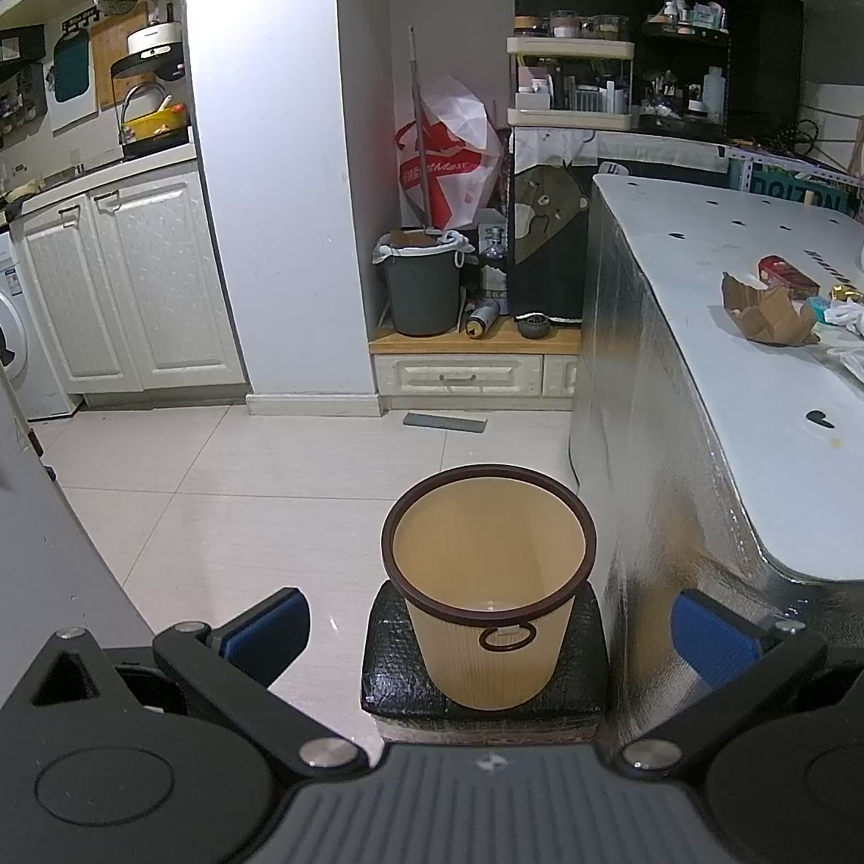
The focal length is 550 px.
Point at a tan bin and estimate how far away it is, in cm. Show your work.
Location: (489, 547)
Opposite edges: (457, 468), (545, 684)
Size in pixels = √((545 - 457)² + (684 - 468)²) = 233 px
Real size ≈ 31.0 cm
Depth = focal length · real size / size in pixels = 550 · 31.0 / 233 = 73.2 cm
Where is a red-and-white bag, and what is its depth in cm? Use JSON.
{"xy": [461, 137], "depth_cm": 126.9}
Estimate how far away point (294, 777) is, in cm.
5.8
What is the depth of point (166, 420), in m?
1.68
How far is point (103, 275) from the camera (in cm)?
136.6
